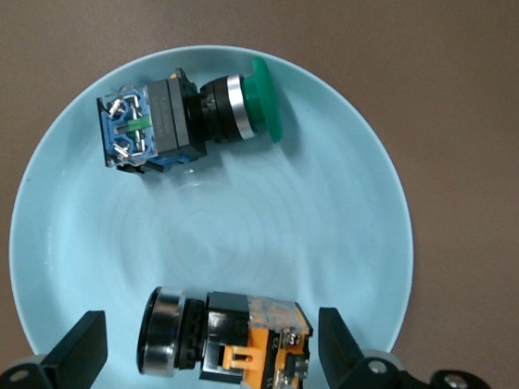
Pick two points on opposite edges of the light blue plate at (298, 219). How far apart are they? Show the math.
True size ≈ 18.4 cm
Edges: (12, 222), (410, 222)
Size in the image = 410 − 12 = 398 px
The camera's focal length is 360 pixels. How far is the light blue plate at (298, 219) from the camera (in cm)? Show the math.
Distance = focal length × true size / size in the image = 360 × 18.4 / 398 = 16.6 cm
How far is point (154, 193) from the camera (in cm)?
18.4
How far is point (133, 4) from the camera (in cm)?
19.6
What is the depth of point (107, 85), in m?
0.174
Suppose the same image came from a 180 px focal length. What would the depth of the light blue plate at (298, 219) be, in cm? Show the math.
Distance = focal length × true size / size in the image = 180 × 18.4 / 398 = 8.3 cm
